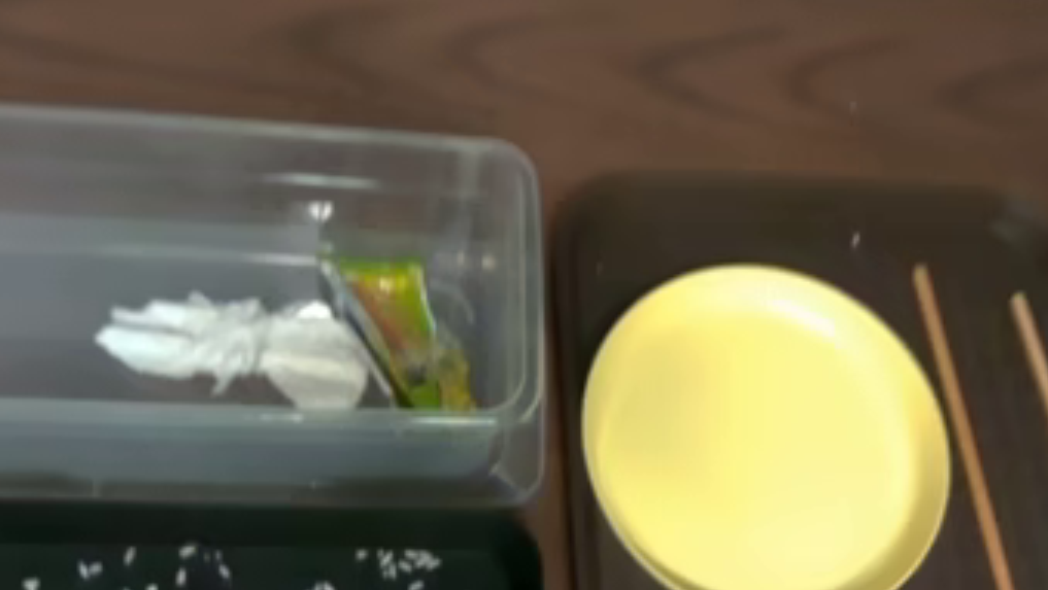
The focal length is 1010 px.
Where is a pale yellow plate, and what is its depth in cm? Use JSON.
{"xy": [768, 446], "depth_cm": 50.6}
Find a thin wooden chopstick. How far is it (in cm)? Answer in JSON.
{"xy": [1021, 307], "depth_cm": 55.8}
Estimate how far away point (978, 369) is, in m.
0.54
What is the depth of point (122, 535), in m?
0.44
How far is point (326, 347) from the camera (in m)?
0.47
